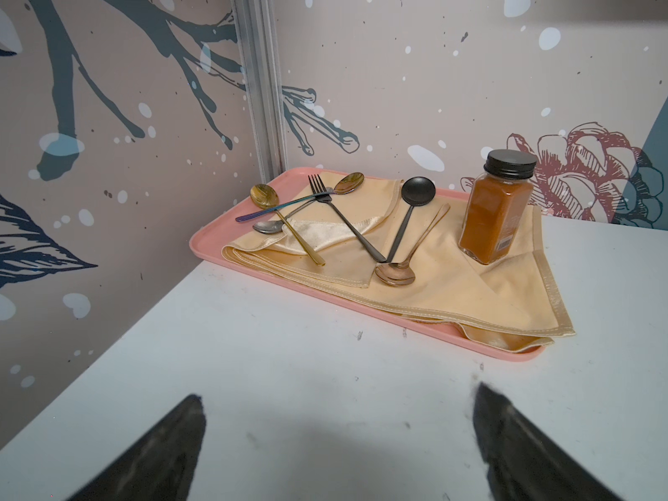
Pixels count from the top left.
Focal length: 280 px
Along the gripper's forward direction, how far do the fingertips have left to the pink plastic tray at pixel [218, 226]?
about 0.29 m

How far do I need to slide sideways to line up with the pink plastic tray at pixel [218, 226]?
0.16 m to the left

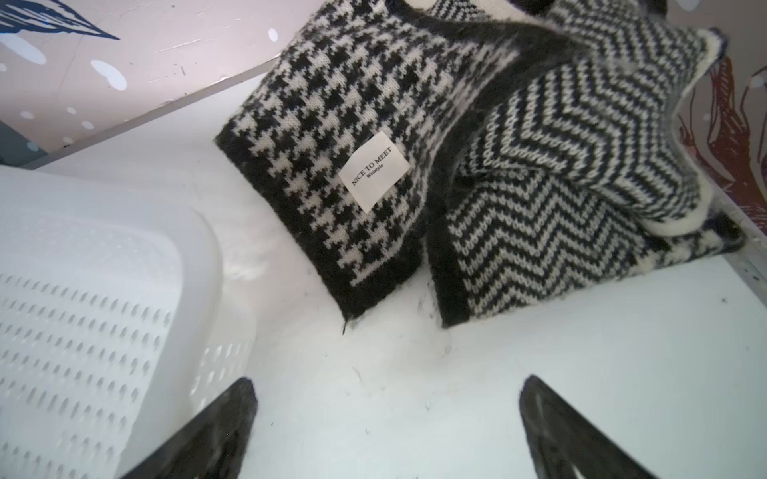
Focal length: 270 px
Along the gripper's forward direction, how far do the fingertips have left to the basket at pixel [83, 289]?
about 0.10 m

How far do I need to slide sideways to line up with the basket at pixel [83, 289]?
0.23 m to the left

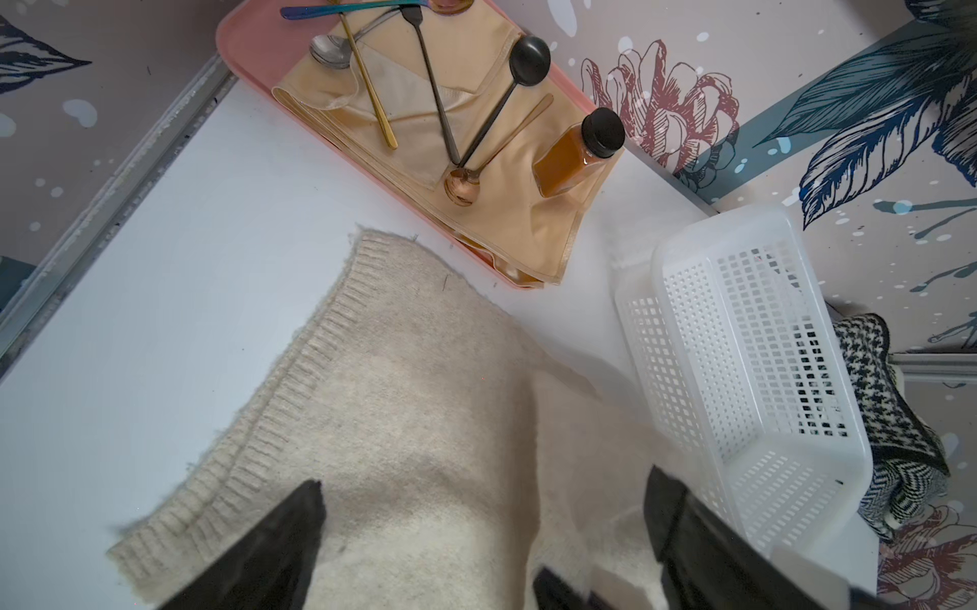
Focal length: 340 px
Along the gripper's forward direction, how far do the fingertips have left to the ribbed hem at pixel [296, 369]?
about 0.18 m

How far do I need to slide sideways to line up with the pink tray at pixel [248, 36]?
0.22 m to the left

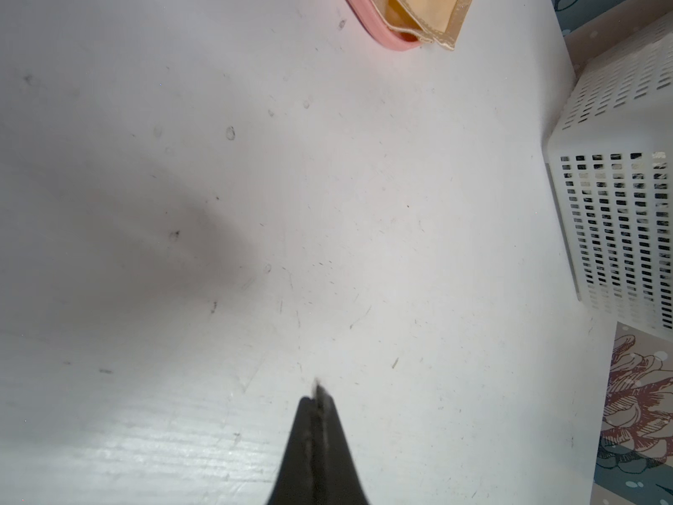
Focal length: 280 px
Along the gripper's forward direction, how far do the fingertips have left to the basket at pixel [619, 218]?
about 0.22 m

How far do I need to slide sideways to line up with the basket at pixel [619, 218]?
0.33 m to the right

